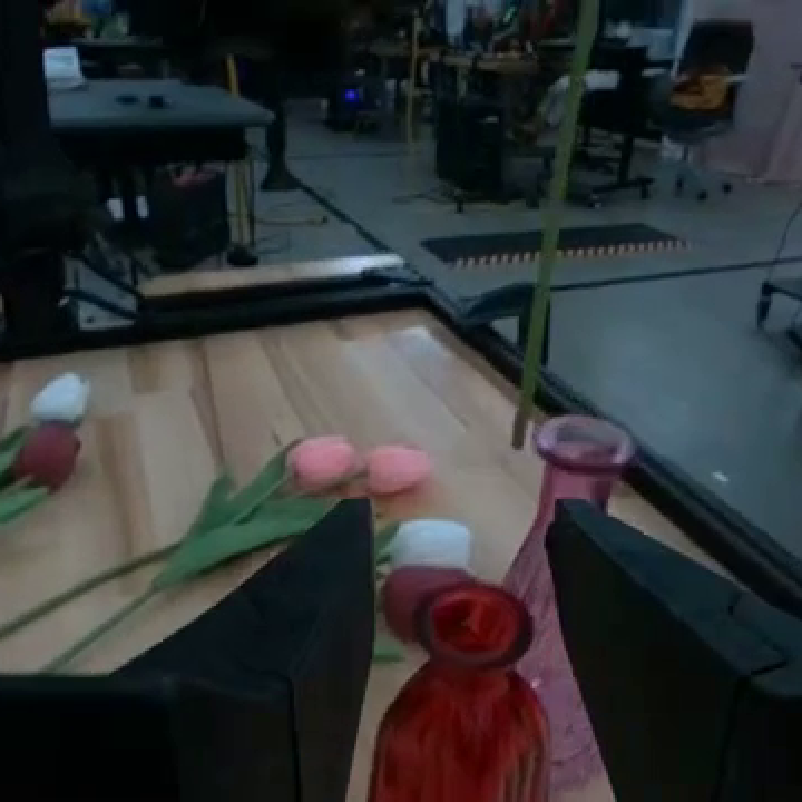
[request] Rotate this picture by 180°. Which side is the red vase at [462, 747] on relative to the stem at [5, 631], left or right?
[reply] Left
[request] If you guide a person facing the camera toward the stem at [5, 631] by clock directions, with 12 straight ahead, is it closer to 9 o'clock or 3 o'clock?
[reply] 3 o'clock
